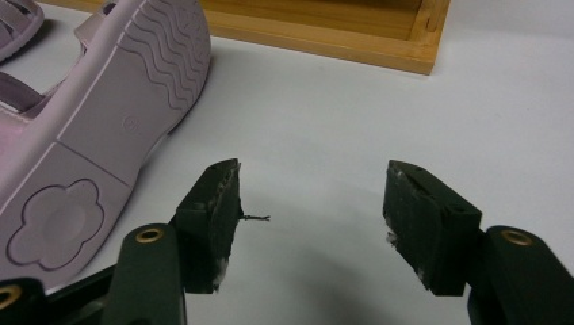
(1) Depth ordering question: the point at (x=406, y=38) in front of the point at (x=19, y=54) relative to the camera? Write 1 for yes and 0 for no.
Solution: 1
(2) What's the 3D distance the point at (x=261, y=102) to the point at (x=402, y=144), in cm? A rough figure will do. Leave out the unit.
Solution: 9
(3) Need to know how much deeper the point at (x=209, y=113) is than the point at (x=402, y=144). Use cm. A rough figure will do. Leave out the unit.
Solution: 3
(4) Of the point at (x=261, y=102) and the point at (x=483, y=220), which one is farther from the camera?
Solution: point at (x=261, y=102)
